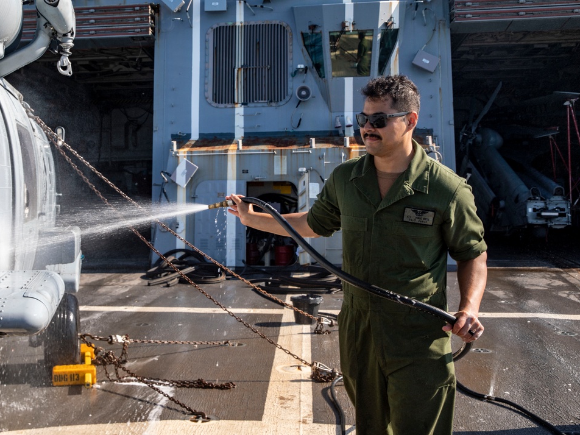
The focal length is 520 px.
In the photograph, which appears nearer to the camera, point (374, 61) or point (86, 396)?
point (86, 396)

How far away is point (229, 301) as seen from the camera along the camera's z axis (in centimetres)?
787

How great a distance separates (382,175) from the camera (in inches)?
101

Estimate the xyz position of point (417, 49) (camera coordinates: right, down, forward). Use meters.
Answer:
(2.77, -3.64, 11.30)

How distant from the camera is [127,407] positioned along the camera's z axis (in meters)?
3.88

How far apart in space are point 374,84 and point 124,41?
444 inches

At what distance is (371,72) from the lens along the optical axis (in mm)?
11217

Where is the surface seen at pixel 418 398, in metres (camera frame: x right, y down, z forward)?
(0.56, 0.79, 2.28)

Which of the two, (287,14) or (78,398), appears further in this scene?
(287,14)

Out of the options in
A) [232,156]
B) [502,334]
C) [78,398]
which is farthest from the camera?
[232,156]

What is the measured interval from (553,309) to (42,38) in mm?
6949

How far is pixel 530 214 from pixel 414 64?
4257mm

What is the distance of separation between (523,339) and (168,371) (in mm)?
3791

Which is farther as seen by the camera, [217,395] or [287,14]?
[287,14]

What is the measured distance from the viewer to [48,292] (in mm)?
3510

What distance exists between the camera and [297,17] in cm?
1123

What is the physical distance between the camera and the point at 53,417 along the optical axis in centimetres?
370

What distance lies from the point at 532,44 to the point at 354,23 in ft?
20.5

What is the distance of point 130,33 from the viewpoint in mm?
11589

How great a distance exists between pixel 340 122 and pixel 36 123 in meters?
7.25

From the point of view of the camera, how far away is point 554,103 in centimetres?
1573

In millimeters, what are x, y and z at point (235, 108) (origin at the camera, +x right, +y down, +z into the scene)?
(-1211, -2415, 11543)

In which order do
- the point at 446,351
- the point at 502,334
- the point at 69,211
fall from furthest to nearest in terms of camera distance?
the point at 69,211 → the point at 502,334 → the point at 446,351
